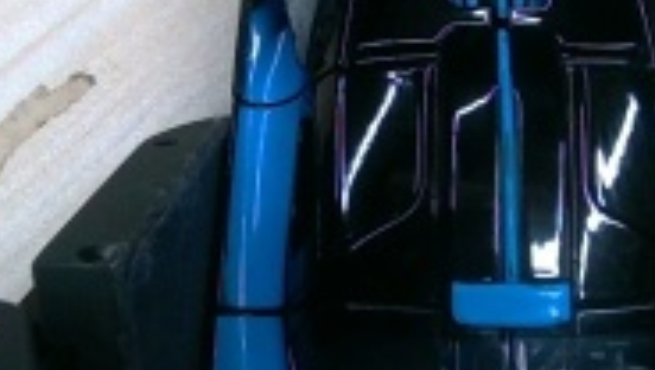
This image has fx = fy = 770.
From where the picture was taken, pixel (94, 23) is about 12.4 cm away.
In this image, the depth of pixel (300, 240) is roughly 8.1 cm.
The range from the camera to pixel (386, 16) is 8.2 cm.
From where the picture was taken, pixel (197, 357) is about 8.0 cm away.
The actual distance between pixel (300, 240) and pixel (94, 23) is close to 6.3 cm.
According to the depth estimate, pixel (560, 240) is 7.5 cm from the camera.
